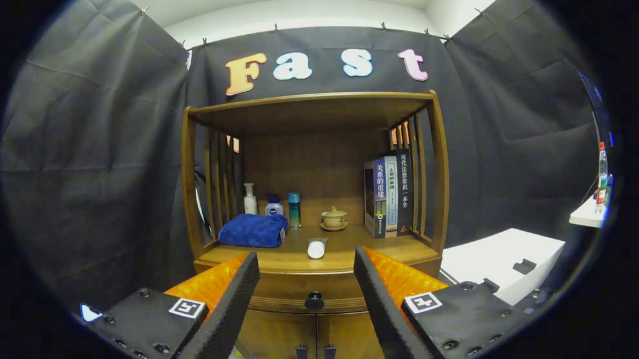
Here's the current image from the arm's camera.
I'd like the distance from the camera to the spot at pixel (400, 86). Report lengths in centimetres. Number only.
95.1
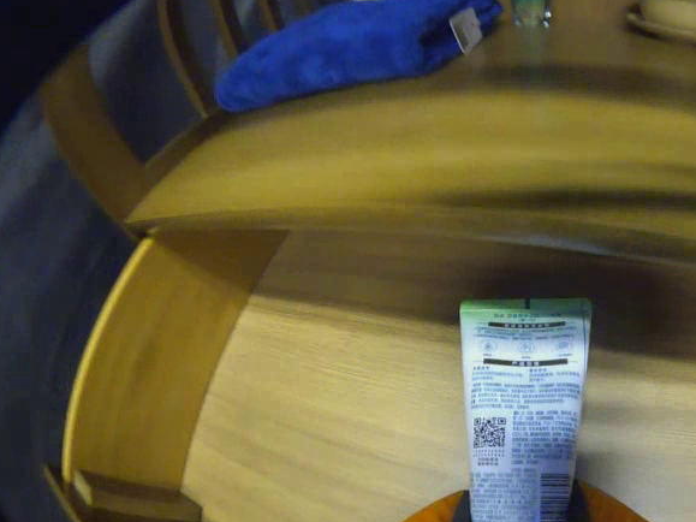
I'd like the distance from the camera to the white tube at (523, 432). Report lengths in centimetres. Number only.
9.8
